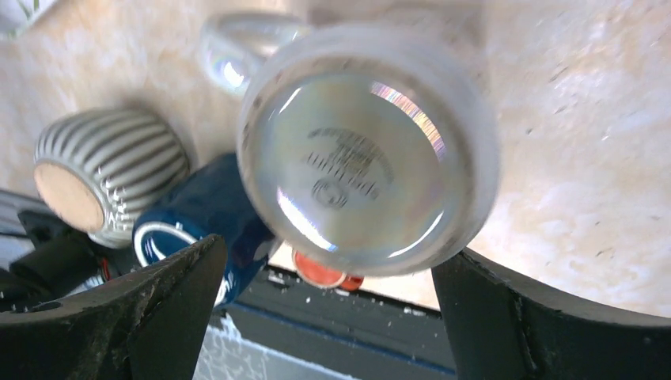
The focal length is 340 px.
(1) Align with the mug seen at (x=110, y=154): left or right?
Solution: Left.
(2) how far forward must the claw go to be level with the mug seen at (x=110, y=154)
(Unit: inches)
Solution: Approximately 3.4 inches.
